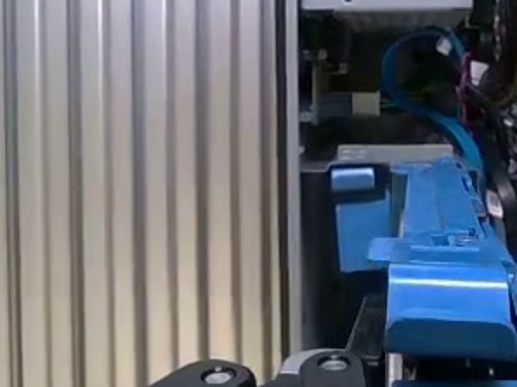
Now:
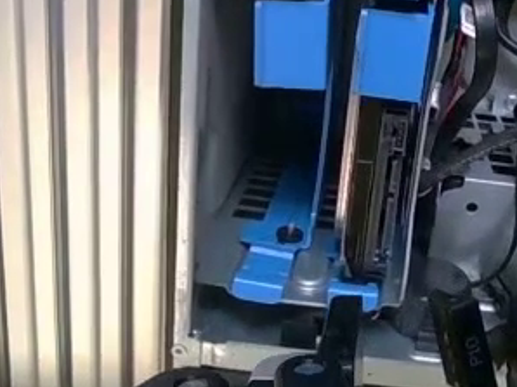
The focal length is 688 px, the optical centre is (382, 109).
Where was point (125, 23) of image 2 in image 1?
[201, 246]
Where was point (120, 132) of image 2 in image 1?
[199, 345]
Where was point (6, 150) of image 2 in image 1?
[96, 375]
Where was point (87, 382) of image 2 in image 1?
out of view
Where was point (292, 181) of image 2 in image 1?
hidden
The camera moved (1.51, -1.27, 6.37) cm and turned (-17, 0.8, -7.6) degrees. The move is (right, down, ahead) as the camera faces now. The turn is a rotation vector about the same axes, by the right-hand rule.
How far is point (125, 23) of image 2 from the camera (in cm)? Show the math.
Match in image 1: (201, 246)
Lens distortion: small
With the camera's turn undone = (201, 246) rotated by (17, -0.8, 7.6) degrees = (189, 15)
Parallax in x = 189 - 125 = 64 px
Pixels from centre = 189 - 382 = -193 px
Depth = (focal length × move right - pixels from centre × move ahead) / parallax = (688 × 1.51 - (-193) × 6.37) / 64 = (1038.88 - (-1229.41)) / 64 = 2268.29 / 64 = 35.4 cm
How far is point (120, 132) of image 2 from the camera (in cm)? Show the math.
Match in image 1: (199, 345)
Lens distortion: small
With the camera's turn undone = (199, 345) rotated by (17, -0.8, 7.6) degrees = (183, 108)
Parallax in x = 183 - 120 = 63 px
Pixels from centre = 183 - 382 = -199 px
Depth = (focal length × move right - pixels from centre × move ahead) / parallax = (688 × 1.51 - (-199) × 6.37) / 63 = (1038.88 - (-1267.63)) / 63 = 2306.51 / 63 = 36.6 cm
